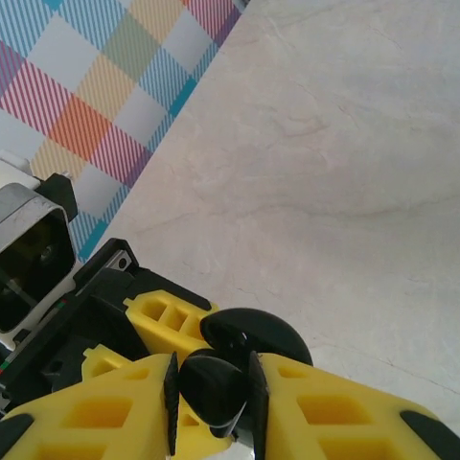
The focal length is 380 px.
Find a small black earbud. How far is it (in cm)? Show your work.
Position in the image: (209, 385)
Opposite edges: (179, 372), (242, 411)
Apparent size = √((242 - 179)² + (411 - 372)²) = 74 px
Actual size ≈ 1.7 cm
Depth = focal length · actual size / apparent size = 380 · 1.7 / 74 = 8.7 cm
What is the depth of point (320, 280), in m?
0.407
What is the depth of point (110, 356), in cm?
15.3
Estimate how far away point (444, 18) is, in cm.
44.0
